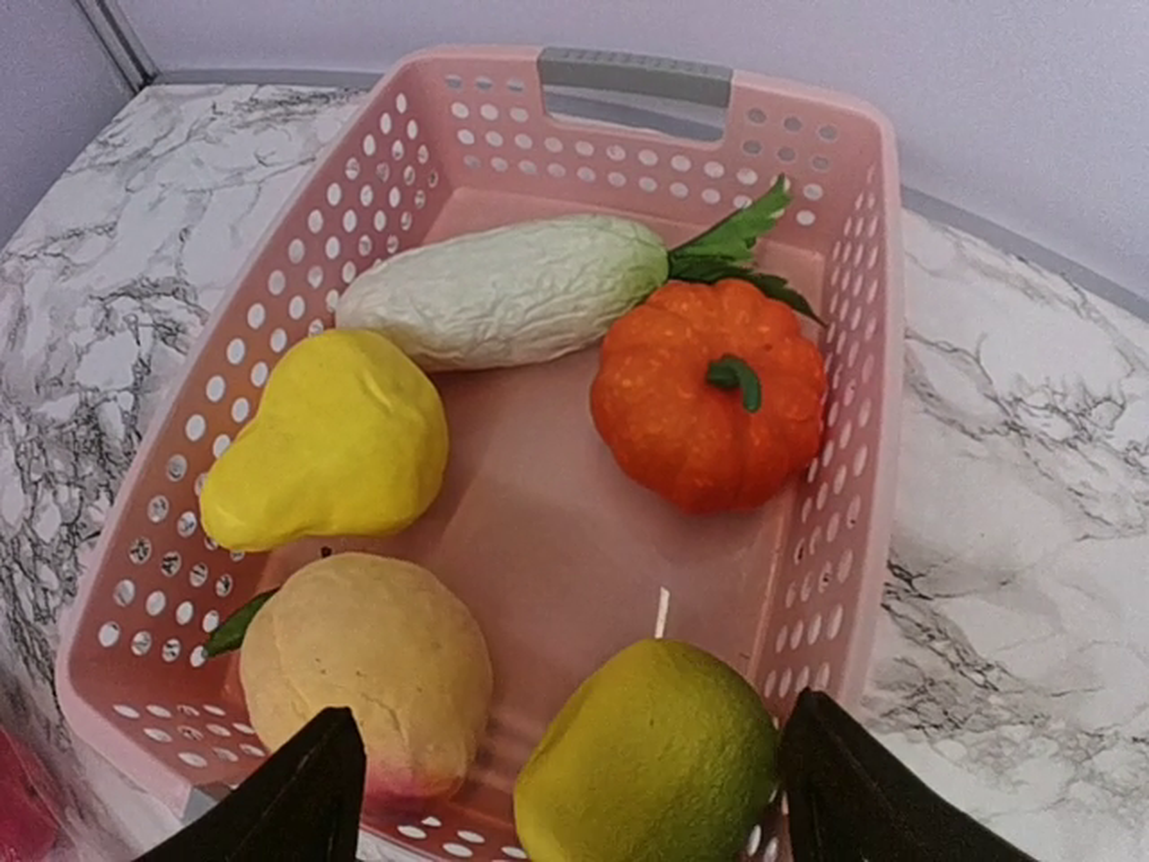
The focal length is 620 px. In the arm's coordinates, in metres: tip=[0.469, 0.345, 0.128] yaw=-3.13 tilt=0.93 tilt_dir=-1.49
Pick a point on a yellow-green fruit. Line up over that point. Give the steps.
Yellow-green fruit: pixel (656, 755)
Spot straight below the gripper: (588, 730)
Offset right in the picture ≈ 0.015 m
Offset up in the picture ≈ -0.007 m
Picture right, in the arm's axes = (cos(yaw), sin(yaw)) = (cos(-3.13), sin(-3.13)) = (-1.000, -0.012)
Picture up, in the arm's axes = (-sin(yaw), cos(yaw)) = (0.012, -1.000)
Move = offset right × picture right + offset up × picture up = 0.015 × (-1.000, -0.012) + (-0.007) × (0.012, -1.000) = (-0.015, 0.007) m
New position = tip + move = (0.469, 0.345) + (-0.015, 0.007) = (0.454, 0.352) m
Length of the move = √((-0.015)² + 0.007²) = 0.017 m
Lined up to begin with (within 0.02 m)? 0.017 < 0.02, so yes
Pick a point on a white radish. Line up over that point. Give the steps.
White radish: pixel (503, 288)
Spot straight below the gripper: (588, 730)
Offset right in the picture ≈ -0.028 m
Offset up in the picture ≈ 0.144 m
Picture right, in the arm's axes = (cos(yaw), sin(yaw)) = (cos(-3.13), sin(-3.13)) = (-1.000, -0.012)
Picture up, in the arm's axes = (-sin(yaw), cos(yaw)) = (0.012, -1.000)
Move = offset right × picture right + offset up × picture up = -0.028 × (-1.000, -0.012) + 0.144 × (0.012, -1.000) = (0.030, -0.144) m
New position = tip + move = (0.469, 0.345) + (0.030, -0.144) = (0.499, 0.201) m
Length of the move = √(0.030² + (-0.144)²) = 0.147 m
Lined up to begin with (within 0.02 m)? 0.147 ≥ 0.02, so no
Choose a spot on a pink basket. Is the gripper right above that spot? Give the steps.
Pink basket: pixel (844, 360)
Spot straight below the gripper: (588, 730)
Offset right in the picture ≈ 0.090 m
Offset up in the picture ≈ 0.112 m
Picture right, in the arm's axes = (cos(yaw), sin(yaw)) = (cos(-3.13), sin(-3.13)) = (-1.000, -0.012)
Picture up, in the arm's axes = (-sin(yaw), cos(yaw)) = (0.012, -1.000)
Move = offset right × picture right + offset up × picture up = 0.090 × (-1.000, -0.012) + 0.112 × (0.012, -1.000) = (-0.089, -0.113) m
New position = tip + move = (0.469, 0.345) + (-0.089, -0.113) = (0.380, 0.232) m
Length of the move = √((-0.089)² + (-0.113)²) = 0.144 m
Lined up (within 0.02 m)? 0.144 ≥ 0.02, so no
